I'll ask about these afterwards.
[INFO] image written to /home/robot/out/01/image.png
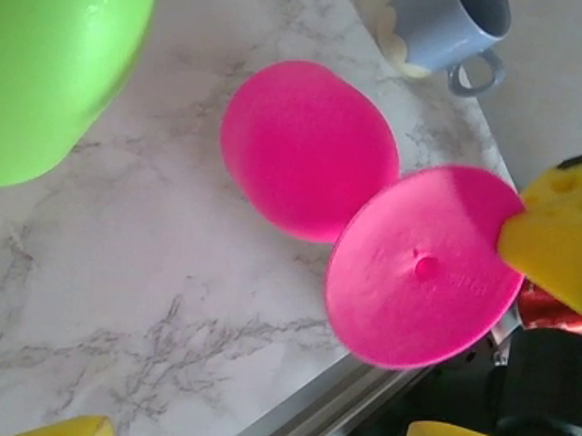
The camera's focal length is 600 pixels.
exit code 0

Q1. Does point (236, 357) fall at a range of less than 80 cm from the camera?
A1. yep

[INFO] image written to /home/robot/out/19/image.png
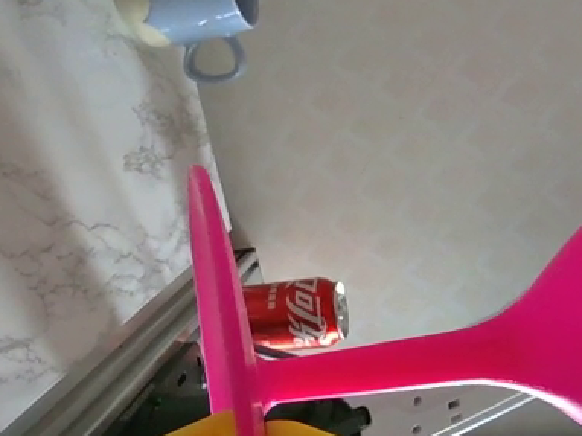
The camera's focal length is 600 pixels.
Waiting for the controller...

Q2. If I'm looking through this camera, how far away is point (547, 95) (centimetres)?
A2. approx. 59.1 cm

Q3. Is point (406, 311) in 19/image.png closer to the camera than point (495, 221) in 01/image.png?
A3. nope

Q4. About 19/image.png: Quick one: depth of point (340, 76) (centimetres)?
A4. approx. 62.5 cm

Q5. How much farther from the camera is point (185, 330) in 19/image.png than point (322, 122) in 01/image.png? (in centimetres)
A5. 22.2 cm

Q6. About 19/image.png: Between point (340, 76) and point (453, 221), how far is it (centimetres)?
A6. approx. 19.1 cm

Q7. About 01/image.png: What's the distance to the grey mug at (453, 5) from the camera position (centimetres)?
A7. approx. 51.7 cm

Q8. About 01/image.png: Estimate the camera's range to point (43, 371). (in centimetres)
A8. approx. 31.7 cm

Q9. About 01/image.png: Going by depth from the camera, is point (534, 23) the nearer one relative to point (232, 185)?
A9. nope

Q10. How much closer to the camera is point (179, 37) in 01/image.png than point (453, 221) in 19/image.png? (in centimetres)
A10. 19.8 cm

